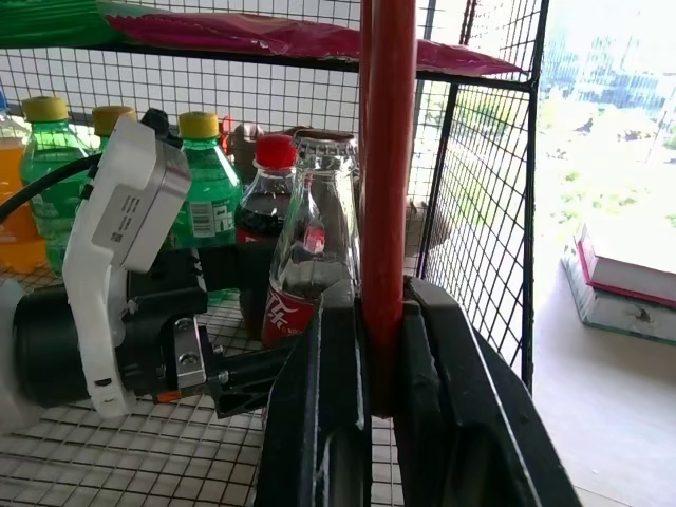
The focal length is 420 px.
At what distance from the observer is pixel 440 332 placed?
0.07 metres

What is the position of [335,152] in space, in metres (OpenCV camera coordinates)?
(0.000, -0.049, 0.202)

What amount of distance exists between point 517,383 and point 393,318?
0.070 feet

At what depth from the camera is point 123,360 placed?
0.490 feet

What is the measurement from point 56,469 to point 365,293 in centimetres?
23.6

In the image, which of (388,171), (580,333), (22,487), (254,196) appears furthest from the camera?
(580,333)

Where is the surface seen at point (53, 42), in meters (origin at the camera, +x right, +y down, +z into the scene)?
(-0.120, -0.090, 0.175)

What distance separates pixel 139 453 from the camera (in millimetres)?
228

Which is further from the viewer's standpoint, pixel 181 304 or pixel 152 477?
pixel 152 477

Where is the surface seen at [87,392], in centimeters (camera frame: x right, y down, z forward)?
(-9.6, 5.4, 15.8)

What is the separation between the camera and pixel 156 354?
15.4 centimetres

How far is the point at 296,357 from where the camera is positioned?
6.7 centimetres

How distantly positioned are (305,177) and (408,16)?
14.9 cm

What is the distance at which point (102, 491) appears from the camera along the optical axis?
8.16 inches

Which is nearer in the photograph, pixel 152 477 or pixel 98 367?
pixel 98 367

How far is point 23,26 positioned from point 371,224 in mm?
190

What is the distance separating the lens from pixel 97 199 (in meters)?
0.13

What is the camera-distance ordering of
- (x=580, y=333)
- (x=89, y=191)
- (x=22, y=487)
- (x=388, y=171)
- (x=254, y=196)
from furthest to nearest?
1. (x=580, y=333)
2. (x=254, y=196)
3. (x=22, y=487)
4. (x=89, y=191)
5. (x=388, y=171)

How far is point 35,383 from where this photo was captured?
14.9 cm

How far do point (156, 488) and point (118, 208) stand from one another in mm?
158

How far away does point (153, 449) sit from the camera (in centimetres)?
23.0

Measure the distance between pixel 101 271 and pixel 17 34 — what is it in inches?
4.56

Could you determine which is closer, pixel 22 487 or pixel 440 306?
pixel 440 306
